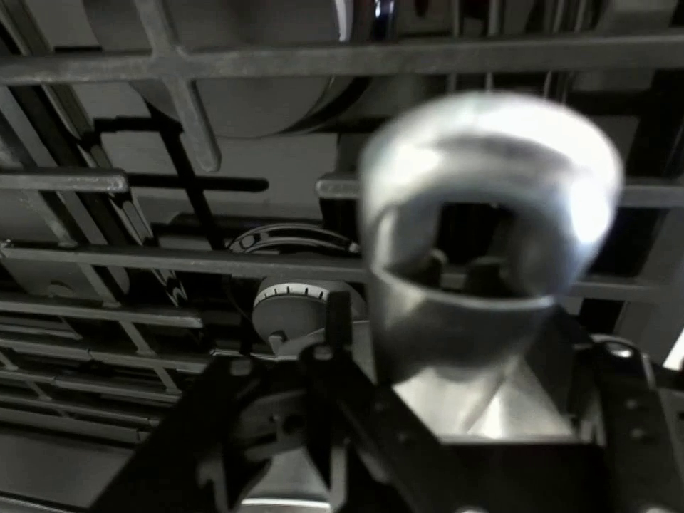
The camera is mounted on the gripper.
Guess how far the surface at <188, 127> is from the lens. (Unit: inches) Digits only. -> 8.0
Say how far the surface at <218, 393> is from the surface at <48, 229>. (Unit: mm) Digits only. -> 233
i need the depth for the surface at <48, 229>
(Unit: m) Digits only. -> 0.290
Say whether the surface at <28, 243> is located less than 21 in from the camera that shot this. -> yep
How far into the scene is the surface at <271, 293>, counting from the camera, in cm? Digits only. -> 31.8
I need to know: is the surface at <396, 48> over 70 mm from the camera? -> yep
